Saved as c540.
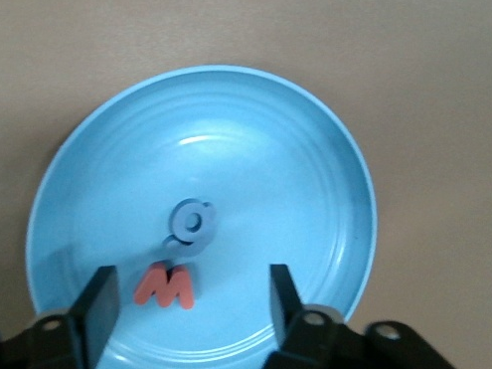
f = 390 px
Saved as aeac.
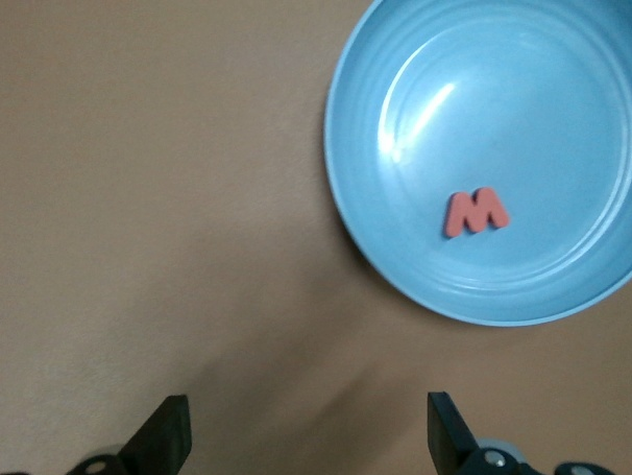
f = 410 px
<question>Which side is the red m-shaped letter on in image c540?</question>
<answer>left</answer>
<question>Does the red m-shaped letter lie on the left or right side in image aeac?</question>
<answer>right</answer>
